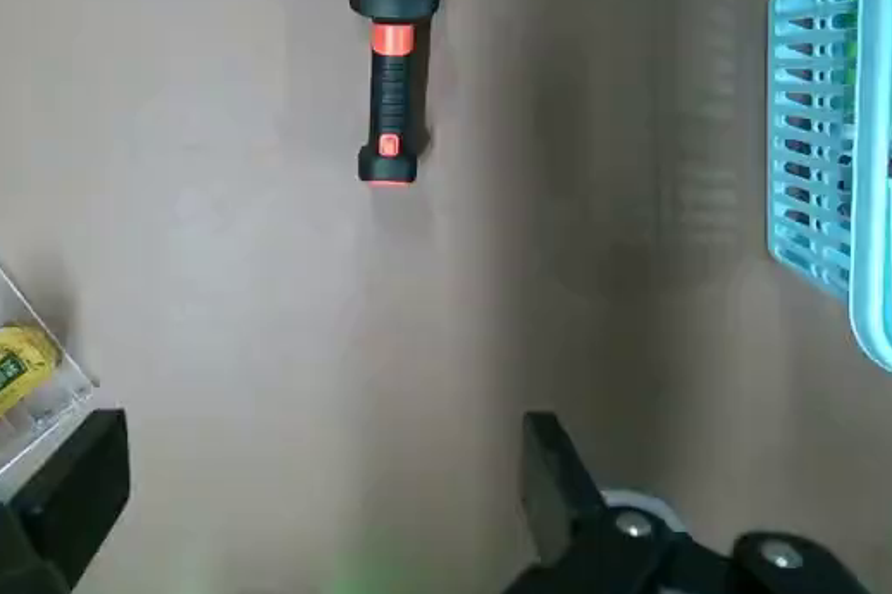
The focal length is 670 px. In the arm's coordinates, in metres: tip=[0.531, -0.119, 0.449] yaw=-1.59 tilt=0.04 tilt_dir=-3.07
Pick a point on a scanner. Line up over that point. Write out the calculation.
Scanner: pixel (386, 68)
Where the gripper would land: (361, 175)
Offset right in the picture: about 0.021 m
Offset up in the picture: about 0.092 m
Picture right, in the arm's axes = (cos(yaw), sin(yaw)) = (cos(-1.59), sin(-1.59)) = (-0.019, -1.000)
Picture up, in the arm's axes = (-sin(yaw), cos(yaw)) = (1.000, -0.019)
Move = offset right * picture right + offset up * picture up = 0.021 * (-0.019, -1.000) + 0.092 * (1.000, -0.019) = (0.092, -0.023) m
New position = tip + move = (0.531, -0.119) + (0.092, -0.023) = (0.623, -0.142) m
Distance to move = sqrt(0.092^2 + (-0.023)^2) = 0.095 m
Lined up to begin with (within 0.02 m)? 0.095 >= 0.02, so no
